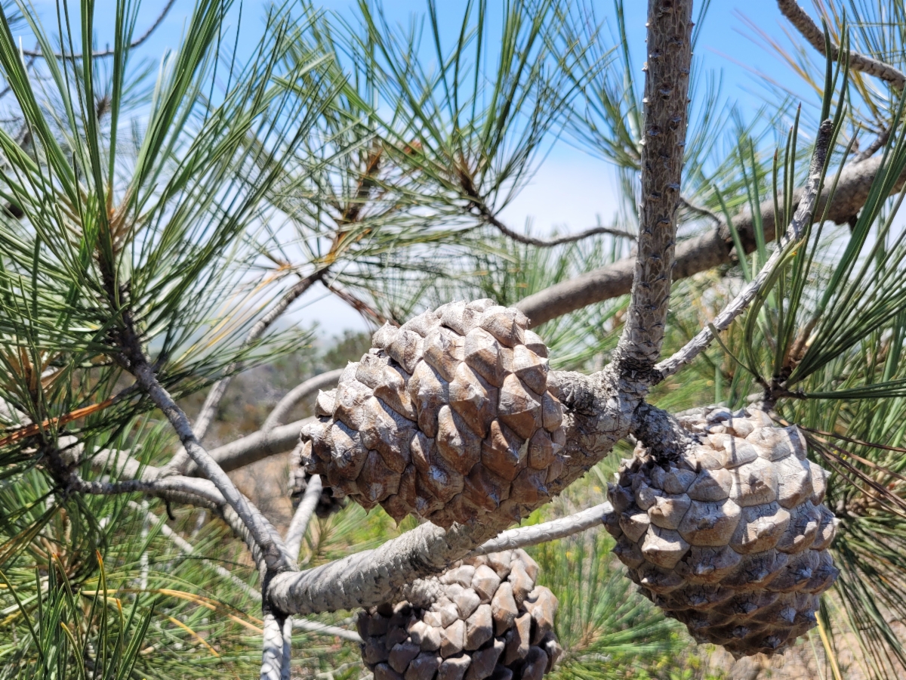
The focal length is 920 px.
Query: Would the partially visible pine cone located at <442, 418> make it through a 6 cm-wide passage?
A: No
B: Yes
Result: A
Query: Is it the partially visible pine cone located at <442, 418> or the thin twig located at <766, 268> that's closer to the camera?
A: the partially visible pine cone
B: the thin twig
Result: A
